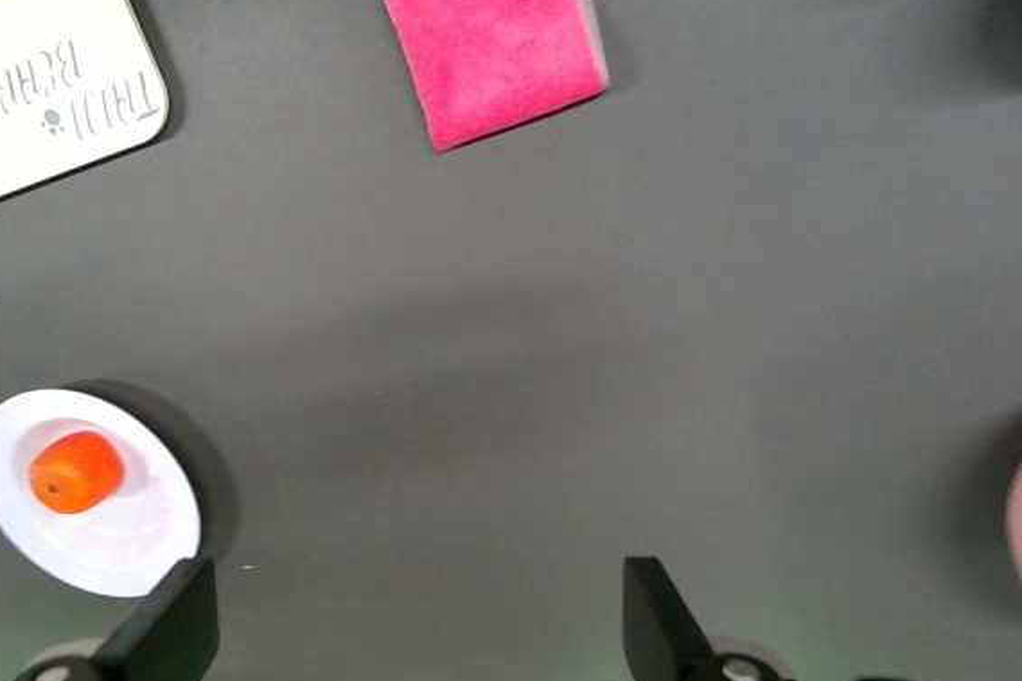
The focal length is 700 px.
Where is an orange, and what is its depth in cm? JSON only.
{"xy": [78, 469], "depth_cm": 58.8}
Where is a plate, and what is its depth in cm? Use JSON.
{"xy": [114, 548], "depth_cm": 66.4}
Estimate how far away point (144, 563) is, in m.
0.654
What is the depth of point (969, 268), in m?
0.447
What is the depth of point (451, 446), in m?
0.570
